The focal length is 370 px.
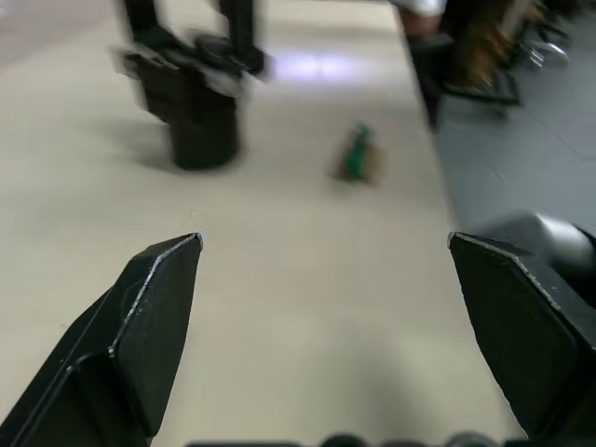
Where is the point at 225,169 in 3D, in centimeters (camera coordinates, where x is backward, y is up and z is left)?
(-23.1, 2.9, 4.2)

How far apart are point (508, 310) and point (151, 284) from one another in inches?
2.84

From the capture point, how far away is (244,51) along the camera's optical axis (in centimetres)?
18.4

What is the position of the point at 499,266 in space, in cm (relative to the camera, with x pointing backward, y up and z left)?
(-7.8, -1.1, -4.5)

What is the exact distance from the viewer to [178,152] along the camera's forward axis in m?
0.219

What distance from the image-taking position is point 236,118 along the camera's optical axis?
21.5 centimetres

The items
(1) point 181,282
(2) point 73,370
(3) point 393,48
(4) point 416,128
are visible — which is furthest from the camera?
(3) point 393,48

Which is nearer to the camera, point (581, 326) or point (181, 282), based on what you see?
point (581, 326)

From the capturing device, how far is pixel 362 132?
0.231 m

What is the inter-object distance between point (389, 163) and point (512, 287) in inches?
6.78

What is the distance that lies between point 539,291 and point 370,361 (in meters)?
0.080

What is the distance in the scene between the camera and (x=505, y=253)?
77mm

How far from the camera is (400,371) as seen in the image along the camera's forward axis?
0.130 metres

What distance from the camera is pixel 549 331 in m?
0.062

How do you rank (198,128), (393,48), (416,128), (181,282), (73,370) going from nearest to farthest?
(73,370)
(181,282)
(198,128)
(416,128)
(393,48)

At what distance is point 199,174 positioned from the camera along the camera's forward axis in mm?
226

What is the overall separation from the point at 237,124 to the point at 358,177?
0.080m

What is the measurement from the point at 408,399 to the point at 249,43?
0.564 ft

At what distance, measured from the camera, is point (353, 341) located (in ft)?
0.456

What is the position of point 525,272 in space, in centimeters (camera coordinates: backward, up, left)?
(-7.0, -1.1, -4.6)

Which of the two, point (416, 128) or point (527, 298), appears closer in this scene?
point (527, 298)

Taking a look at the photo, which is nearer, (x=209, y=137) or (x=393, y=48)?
(x=209, y=137)

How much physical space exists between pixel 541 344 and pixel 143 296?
7.3cm
